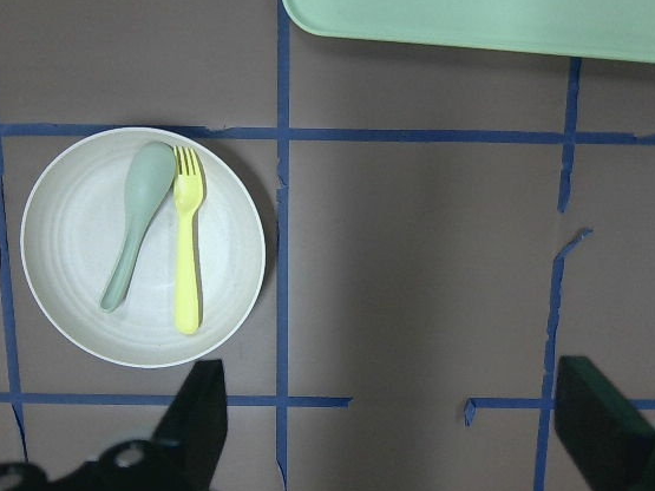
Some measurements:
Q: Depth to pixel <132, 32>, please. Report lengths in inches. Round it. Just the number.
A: 18
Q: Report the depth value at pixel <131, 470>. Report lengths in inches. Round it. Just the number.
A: 4
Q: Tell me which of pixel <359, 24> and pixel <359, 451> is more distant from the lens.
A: pixel <359, 451>
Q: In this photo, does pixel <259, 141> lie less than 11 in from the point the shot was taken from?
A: No
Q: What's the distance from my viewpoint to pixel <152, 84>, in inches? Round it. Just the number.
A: 18
